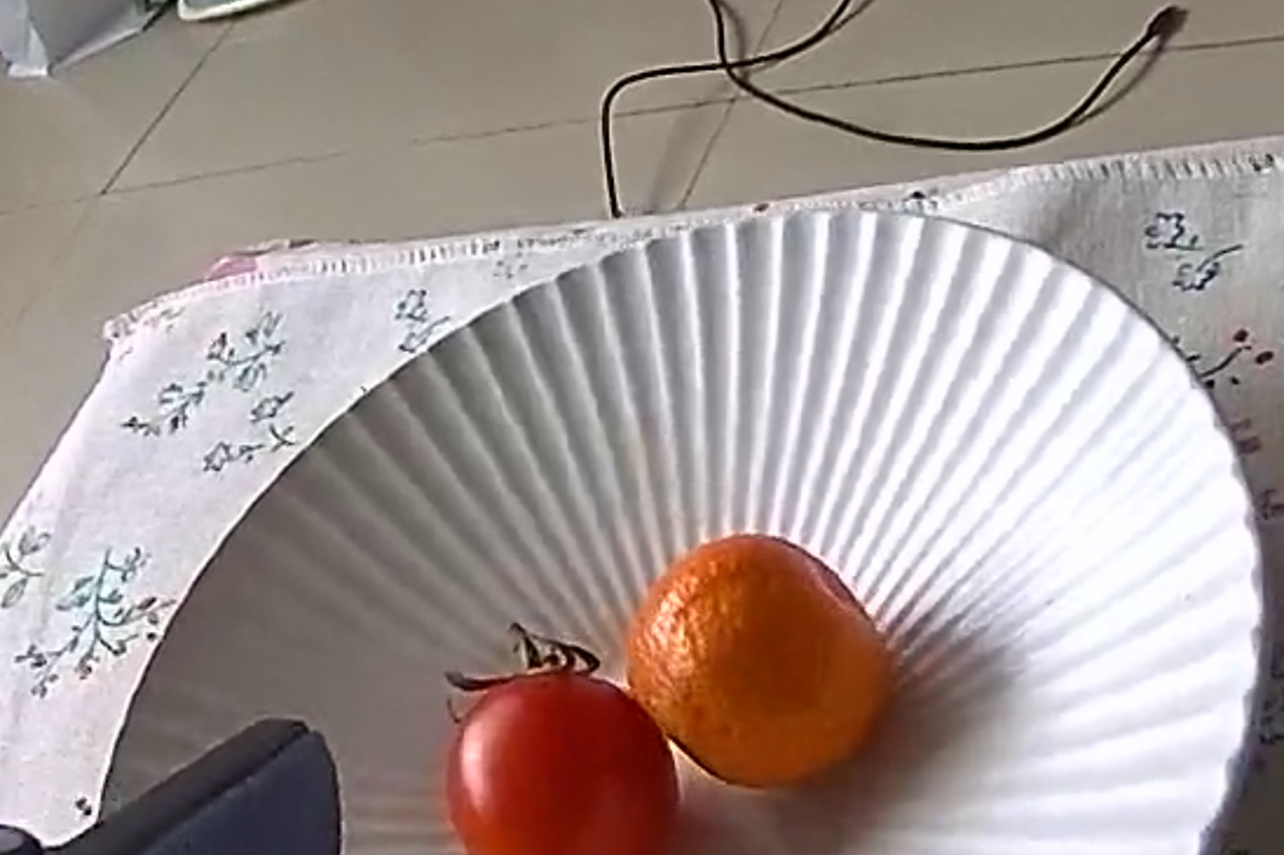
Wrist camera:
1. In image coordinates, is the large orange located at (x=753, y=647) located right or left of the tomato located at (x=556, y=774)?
right
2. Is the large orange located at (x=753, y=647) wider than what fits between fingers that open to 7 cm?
no
